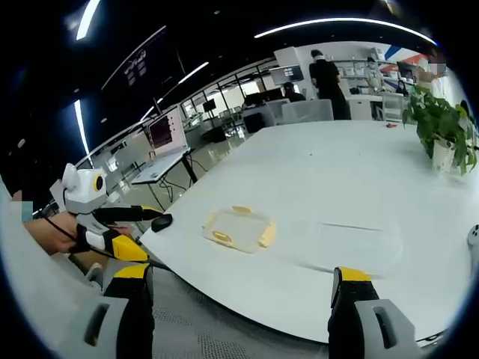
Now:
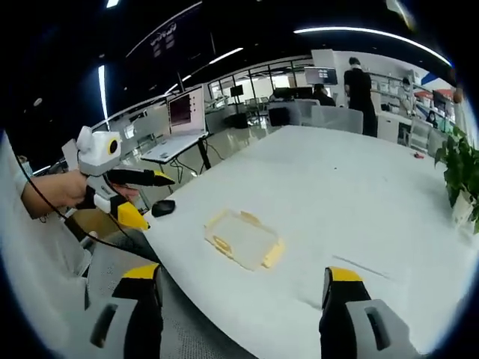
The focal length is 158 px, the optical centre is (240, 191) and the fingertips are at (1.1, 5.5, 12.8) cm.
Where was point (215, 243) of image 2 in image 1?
[215, 238]
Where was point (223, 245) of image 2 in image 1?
[222, 237]
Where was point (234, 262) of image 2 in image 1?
[234, 249]
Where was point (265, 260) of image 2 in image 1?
[262, 240]
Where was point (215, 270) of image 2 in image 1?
[217, 261]
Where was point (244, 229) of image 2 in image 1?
[239, 221]
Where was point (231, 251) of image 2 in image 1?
[231, 240]
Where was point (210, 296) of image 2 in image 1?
[218, 284]
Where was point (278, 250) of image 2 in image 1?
[271, 230]
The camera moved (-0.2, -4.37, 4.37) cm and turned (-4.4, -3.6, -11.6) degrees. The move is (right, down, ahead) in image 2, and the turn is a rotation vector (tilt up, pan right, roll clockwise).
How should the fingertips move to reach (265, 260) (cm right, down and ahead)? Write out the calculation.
Match in image 1: (262, 240)
Lens distortion: too large to triangulate
Depth ≈ 28.0 cm
Right of the camera ≈ 4.7 cm
Down from the camera ≈ 13.4 cm
Offset = (right, down, depth) − fingertips = (4.7, 13.4, 28.0) − (1.1, 5.5, 12.8) = (3.6, 7.9, 15.2) cm
Between the fingers? no
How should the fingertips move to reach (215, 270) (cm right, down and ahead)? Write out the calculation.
Match in image 1: (217, 261)
Lens distortion: too large to triangulate
Depth ≈ 29.3 cm
Right of the camera ≈ -5.3 cm
Down from the camera ≈ 16.3 cm
Offset = (right, down, depth) − fingertips = (-5.3, 16.3, 29.3) − (1.1, 5.5, 12.8) = (-6.4, 10.8, 16.5) cm
Between the fingers? no
